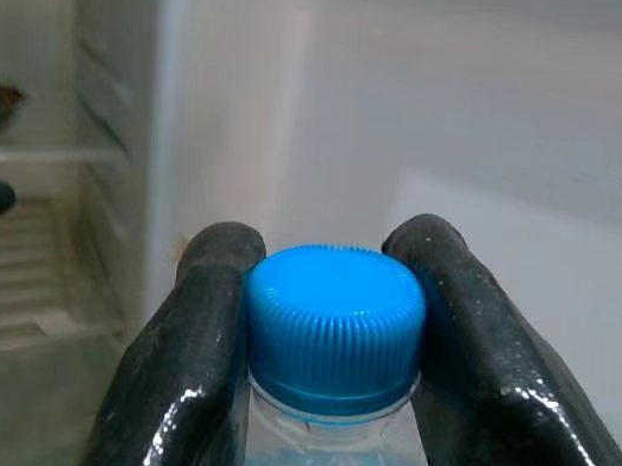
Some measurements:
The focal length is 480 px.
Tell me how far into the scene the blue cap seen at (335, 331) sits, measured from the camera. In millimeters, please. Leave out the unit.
66
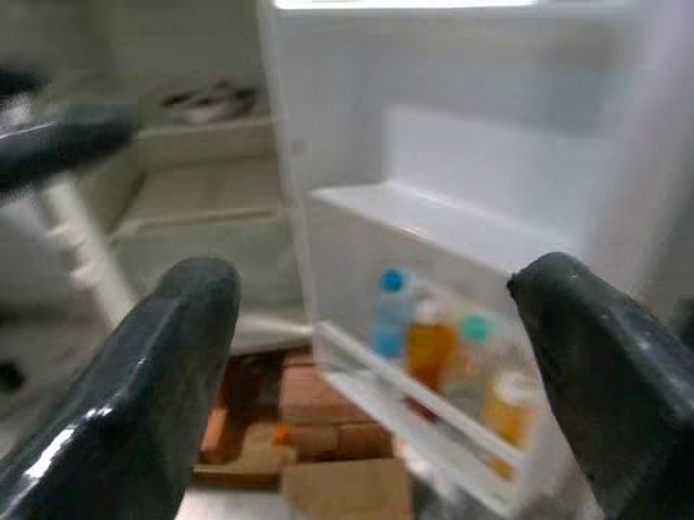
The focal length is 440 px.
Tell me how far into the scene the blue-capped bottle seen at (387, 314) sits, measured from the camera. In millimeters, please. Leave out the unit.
563
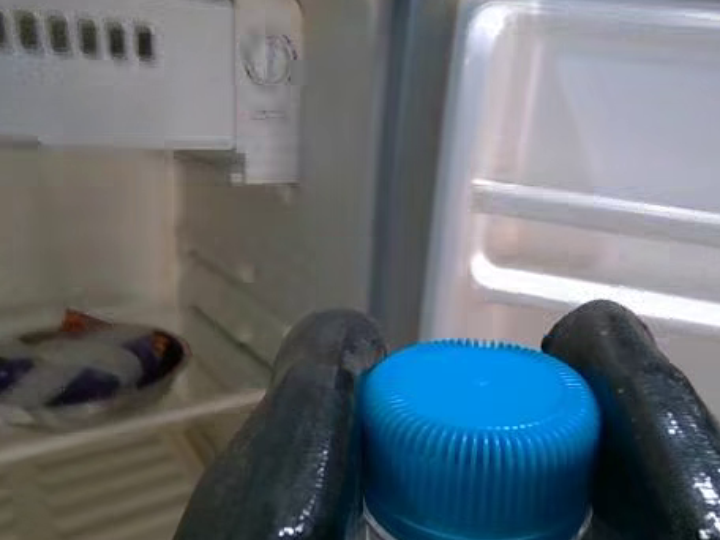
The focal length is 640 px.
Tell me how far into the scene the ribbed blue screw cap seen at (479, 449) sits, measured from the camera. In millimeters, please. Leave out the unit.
64
